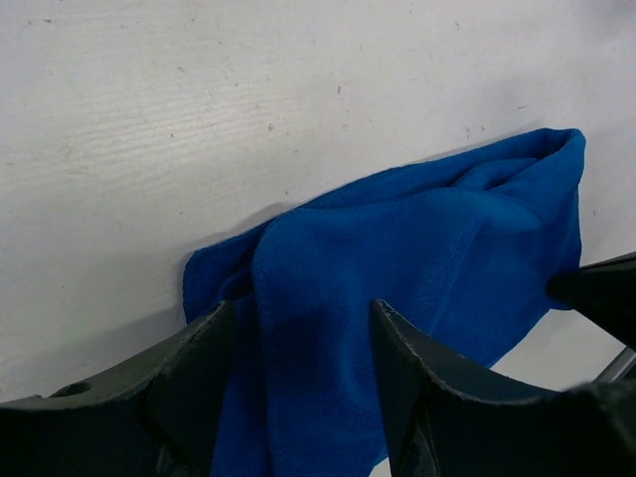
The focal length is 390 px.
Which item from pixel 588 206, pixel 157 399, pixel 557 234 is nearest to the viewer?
pixel 157 399

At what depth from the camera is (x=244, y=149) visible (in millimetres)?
174

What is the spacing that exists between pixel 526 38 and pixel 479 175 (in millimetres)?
125

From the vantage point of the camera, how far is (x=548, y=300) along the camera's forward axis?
0.297 metres

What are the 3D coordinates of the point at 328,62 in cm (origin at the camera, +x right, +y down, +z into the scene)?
(0.2, -9.0, 19.3)

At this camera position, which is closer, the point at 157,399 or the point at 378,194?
the point at 157,399

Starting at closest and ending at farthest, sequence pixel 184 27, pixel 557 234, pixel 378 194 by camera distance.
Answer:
pixel 184 27
pixel 378 194
pixel 557 234

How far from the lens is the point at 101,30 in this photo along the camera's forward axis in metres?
0.142

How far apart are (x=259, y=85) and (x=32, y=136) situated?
0.090m

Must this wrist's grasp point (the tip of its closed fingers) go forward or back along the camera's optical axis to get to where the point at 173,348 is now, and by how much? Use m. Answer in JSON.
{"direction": "back", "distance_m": 0.053}

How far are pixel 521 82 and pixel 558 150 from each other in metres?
0.057

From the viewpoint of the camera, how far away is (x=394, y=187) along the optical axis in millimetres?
211

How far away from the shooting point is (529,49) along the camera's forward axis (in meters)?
0.278

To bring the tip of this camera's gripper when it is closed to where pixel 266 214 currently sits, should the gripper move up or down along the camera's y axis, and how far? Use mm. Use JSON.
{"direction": "up", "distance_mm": 37}

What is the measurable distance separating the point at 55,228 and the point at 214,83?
0.084 meters

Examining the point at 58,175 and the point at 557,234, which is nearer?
the point at 58,175

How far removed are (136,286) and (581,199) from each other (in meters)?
0.355

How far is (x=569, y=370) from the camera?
0.348m

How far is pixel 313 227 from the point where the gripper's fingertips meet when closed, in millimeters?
42

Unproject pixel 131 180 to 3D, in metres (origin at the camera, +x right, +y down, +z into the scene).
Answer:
(-0.076, -0.024, 0.152)

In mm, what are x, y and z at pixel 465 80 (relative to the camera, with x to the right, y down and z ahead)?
(90, -103, 246)

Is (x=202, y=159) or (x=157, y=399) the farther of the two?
(x=202, y=159)

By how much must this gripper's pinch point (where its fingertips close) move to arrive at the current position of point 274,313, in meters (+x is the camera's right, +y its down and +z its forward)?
(-0.013, 0.006, 0.017)

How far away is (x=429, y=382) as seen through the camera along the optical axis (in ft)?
0.243

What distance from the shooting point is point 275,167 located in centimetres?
18.3

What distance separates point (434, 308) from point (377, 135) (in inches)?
3.86

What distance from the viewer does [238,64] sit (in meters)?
0.169
